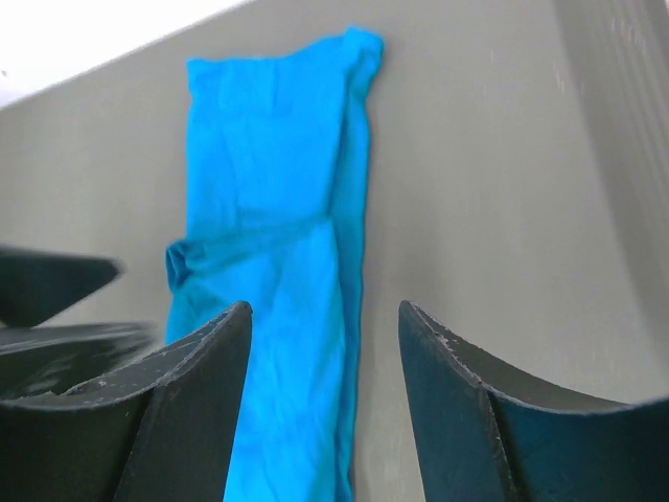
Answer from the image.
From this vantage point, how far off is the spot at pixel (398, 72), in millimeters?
330 millimeters
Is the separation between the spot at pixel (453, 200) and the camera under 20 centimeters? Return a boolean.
False
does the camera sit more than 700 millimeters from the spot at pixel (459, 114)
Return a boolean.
False
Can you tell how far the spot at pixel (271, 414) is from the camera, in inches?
11.1 inches
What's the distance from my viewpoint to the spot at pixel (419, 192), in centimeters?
30.3 centimeters
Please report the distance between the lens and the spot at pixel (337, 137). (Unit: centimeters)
30.6 centimeters
